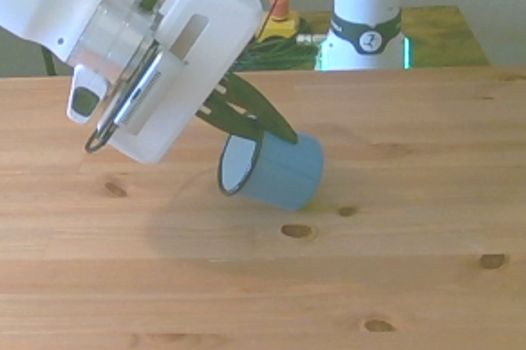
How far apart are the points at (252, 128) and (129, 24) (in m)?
0.156
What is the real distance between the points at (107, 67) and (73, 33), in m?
0.041
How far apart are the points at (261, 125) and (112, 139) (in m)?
0.142
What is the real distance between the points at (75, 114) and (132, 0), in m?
0.121
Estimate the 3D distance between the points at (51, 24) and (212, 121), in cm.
17.3
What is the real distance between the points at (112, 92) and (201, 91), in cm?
8.0
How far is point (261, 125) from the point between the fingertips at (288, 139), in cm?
3.7
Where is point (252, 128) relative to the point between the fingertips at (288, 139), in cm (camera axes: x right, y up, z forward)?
-3.5, 1.1, -1.8
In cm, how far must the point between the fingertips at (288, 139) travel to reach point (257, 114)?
4.8
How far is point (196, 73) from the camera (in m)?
0.634
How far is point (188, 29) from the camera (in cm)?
61.3
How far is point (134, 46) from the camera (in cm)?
60.0
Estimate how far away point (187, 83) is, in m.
0.640
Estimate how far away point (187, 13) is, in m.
0.602
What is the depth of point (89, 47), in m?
0.595
